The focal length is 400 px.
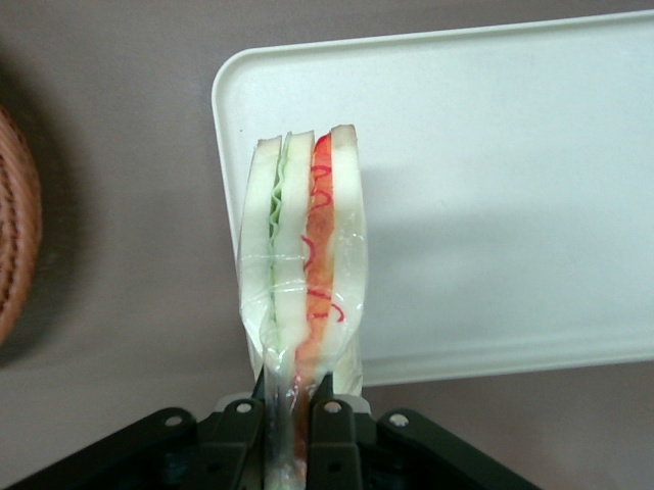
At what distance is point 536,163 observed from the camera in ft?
0.98

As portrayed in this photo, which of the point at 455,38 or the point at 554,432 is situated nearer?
the point at 455,38

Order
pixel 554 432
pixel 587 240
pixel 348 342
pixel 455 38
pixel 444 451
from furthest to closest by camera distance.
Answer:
1. pixel 554 432
2. pixel 587 240
3. pixel 455 38
4. pixel 348 342
5. pixel 444 451

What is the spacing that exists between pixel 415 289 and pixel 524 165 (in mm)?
126

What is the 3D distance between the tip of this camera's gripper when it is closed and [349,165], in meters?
0.09

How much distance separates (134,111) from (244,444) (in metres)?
0.27

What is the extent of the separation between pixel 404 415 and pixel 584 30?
307 millimetres

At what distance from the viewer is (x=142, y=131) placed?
29.1cm

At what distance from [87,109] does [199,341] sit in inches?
7.73

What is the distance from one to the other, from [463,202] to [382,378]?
6.26 inches

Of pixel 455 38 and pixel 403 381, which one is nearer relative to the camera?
pixel 455 38

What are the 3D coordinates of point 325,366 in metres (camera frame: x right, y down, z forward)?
(-0.001, 0.039, 0.134)

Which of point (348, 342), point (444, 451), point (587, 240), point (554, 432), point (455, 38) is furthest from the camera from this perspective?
point (554, 432)

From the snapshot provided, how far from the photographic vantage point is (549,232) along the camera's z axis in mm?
312

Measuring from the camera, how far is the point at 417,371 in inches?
13.18

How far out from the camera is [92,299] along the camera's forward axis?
1.049ft

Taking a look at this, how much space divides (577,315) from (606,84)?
0.593 feet

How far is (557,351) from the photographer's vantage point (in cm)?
33.6

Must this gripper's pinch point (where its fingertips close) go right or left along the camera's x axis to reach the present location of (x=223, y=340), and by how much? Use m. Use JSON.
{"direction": "left", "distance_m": 0.077}

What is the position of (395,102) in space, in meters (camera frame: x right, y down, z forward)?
(0.048, -0.108, 0.287)

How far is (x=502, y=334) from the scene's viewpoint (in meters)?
0.33

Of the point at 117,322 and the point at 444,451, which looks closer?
the point at 444,451

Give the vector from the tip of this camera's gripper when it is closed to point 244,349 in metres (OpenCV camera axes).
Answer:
(-0.060, 0.031, 0.170)

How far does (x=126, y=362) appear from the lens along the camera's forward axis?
33.4 centimetres

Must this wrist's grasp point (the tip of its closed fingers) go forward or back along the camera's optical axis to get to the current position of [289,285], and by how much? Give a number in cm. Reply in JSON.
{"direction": "back", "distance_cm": 2.0}

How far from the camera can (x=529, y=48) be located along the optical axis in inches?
11.03

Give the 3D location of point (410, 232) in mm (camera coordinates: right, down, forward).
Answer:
(63, -14, 310)
